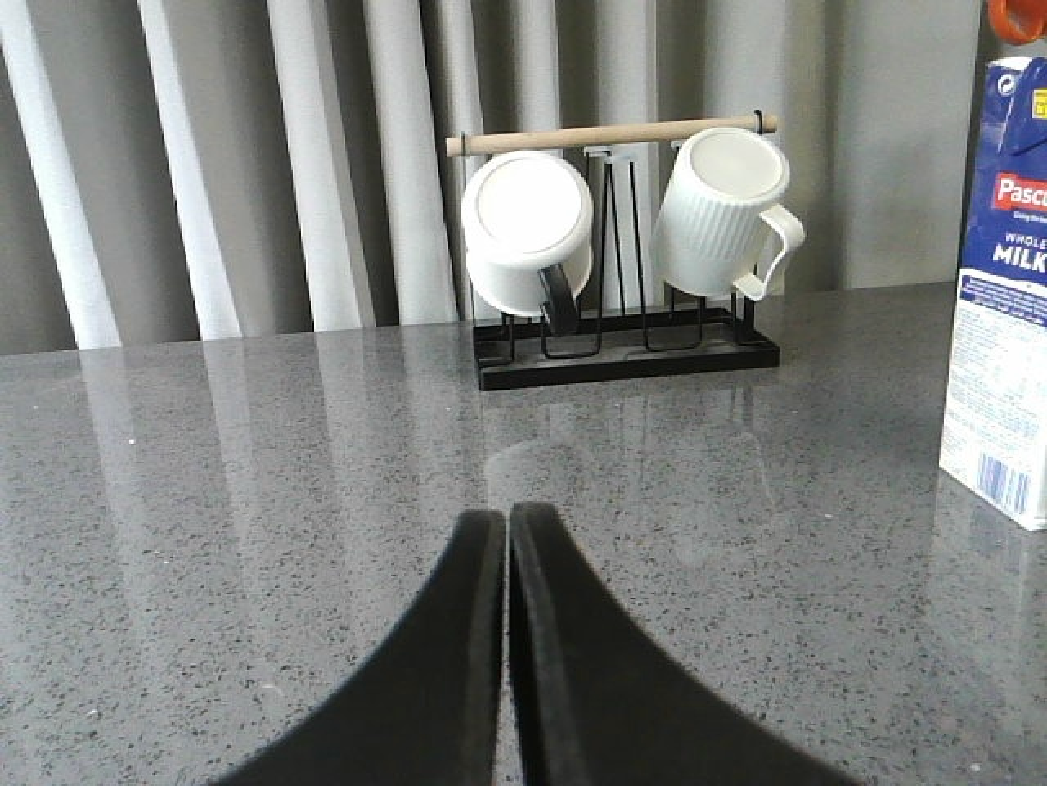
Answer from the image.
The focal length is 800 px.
Tell me how wide the cup seen at (717,216) is. (Unit: centimetres) -> 9.6
The carton seen at (993,429) and the cup seen at (717,216): which of them is farther from the lens? -> cup
Give me the direct distance from the carton seen at (993,429) to the cup seen at (717,216). (Unit: centimetres) -> 21.8
